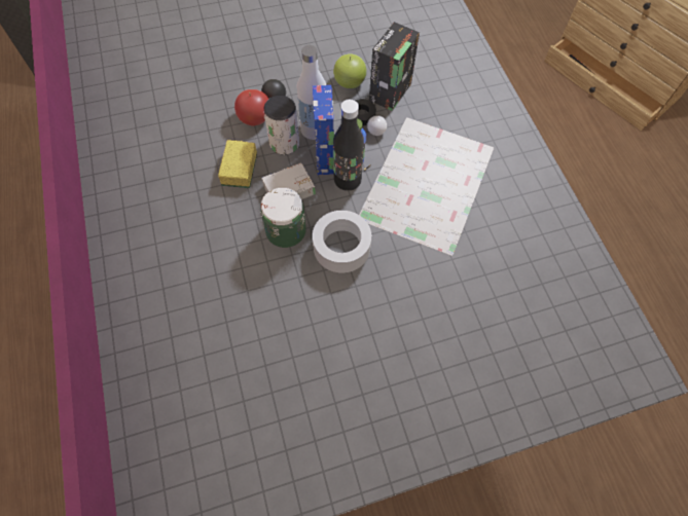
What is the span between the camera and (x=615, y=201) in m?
2.212

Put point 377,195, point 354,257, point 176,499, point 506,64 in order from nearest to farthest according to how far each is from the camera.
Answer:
point 176,499 < point 354,257 < point 377,195 < point 506,64

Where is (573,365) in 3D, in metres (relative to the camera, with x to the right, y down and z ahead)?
(0.425, 0.198, 1.024)

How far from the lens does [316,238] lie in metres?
1.082

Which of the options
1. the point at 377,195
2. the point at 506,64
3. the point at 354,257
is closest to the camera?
the point at 354,257

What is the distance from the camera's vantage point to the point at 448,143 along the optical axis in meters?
1.247

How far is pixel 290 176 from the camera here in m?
1.168

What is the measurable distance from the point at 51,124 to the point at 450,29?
95.4 centimetres

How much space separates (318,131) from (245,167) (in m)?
0.191

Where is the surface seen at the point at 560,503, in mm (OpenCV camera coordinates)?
(672, 758, 1725)

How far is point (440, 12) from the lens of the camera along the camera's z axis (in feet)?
4.705

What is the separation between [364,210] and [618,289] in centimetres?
53.3

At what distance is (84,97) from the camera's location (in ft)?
4.245

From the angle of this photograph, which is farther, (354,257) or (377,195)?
(377,195)

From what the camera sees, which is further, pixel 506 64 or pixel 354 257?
pixel 506 64

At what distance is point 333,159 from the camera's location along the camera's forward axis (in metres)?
1.131

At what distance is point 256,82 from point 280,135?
0.235 metres

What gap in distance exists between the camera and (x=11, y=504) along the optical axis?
172.2 centimetres

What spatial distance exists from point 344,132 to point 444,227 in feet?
0.963

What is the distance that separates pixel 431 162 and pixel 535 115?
1409 mm

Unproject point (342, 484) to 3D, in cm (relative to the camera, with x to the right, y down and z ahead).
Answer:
(-0.1, 37.5, 93.4)

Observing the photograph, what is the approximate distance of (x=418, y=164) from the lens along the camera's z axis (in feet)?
4.001
